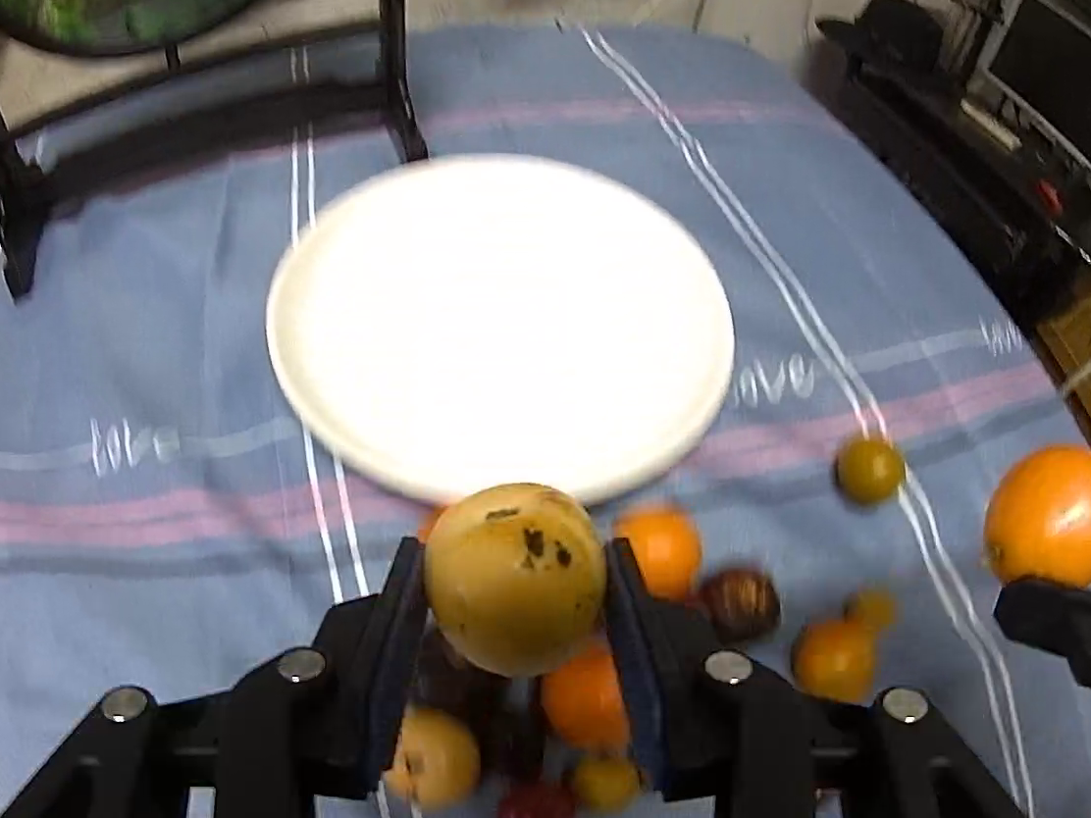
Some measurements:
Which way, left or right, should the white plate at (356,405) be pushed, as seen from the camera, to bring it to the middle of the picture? right
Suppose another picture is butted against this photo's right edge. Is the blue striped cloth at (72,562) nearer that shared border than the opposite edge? no
